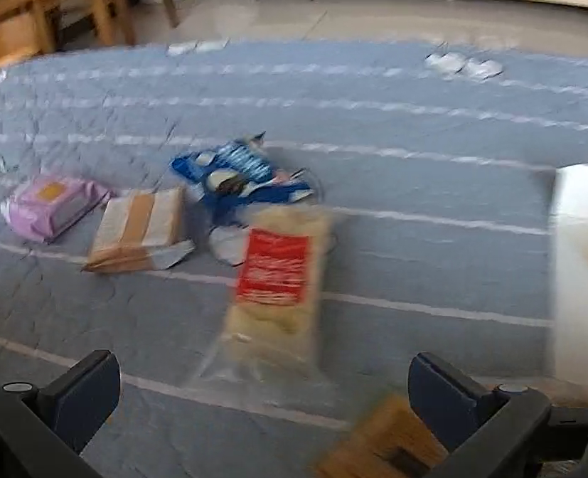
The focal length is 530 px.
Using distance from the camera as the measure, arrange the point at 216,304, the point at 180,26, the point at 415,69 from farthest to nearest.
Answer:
the point at 180,26 > the point at 415,69 > the point at 216,304

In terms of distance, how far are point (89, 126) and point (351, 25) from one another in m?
1.796

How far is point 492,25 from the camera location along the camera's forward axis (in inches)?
74.56

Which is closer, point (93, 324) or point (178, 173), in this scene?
point (93, 324)

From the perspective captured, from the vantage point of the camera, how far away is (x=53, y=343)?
0.222 meters

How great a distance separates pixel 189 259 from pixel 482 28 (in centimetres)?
198.0

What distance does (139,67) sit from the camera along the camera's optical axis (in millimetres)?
474

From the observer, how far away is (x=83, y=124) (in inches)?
15.63

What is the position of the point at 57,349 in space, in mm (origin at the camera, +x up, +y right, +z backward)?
(-49, -105, -219)

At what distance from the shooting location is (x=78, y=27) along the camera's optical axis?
1.891 m

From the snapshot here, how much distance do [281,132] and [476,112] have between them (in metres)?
0.136

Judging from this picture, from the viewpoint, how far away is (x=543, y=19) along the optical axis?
193.7cm

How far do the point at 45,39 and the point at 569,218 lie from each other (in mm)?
914

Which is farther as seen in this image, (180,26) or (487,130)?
(180,26)

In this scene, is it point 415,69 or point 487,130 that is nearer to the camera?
point 487,130

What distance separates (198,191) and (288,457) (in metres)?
0.164

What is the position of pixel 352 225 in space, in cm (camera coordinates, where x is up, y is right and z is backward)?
(0.7, 2.9, -26.6)

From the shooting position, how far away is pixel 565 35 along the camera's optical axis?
1.790 m

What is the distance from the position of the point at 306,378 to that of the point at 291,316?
2.6 cm

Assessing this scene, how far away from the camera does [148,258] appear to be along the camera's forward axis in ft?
0.822

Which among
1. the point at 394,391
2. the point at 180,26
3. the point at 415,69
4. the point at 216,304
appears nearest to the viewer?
the point at 394,391

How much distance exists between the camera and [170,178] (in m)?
0.323

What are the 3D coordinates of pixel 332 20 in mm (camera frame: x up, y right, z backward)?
(878, 160, -2037)
